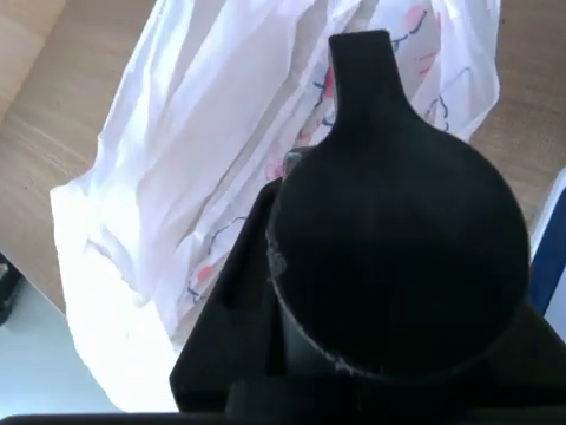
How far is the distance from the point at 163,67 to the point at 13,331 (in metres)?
1.719

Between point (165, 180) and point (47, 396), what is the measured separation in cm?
146.9

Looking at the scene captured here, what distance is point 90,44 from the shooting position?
462mm

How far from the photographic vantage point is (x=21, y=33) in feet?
1.593

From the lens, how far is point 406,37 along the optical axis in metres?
0.255

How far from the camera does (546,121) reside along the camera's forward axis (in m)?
0.212

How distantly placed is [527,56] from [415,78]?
68 mm

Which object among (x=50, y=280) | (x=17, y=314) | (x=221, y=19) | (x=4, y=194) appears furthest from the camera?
(x=17, y=314)

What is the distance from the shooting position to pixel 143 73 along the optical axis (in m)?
0.267

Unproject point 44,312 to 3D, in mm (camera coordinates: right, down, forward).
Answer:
(-898, 377, 1525)

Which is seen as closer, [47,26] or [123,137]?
[123,137]

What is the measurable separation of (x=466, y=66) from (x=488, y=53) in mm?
12

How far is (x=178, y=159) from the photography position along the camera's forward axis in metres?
0.294

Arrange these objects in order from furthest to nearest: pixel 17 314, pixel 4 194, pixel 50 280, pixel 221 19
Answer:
pixel 17 314 → pixel 4 194 → pixel 50 280 → pixel 221 19

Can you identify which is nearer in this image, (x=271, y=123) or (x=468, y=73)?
(x=468, y=73)

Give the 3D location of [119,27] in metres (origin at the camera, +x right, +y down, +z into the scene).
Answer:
(-0.182, -0.207, 0.445)

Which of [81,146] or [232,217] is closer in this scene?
[232,217]

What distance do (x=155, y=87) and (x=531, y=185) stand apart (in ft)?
0.801

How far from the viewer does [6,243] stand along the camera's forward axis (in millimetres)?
433

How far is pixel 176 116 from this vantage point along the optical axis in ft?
0.917

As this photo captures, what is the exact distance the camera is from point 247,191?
28.9cm

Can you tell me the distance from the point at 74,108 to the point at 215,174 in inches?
9.63

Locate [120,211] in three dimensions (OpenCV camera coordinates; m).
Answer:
(-0.111, 0.000, 0.276)
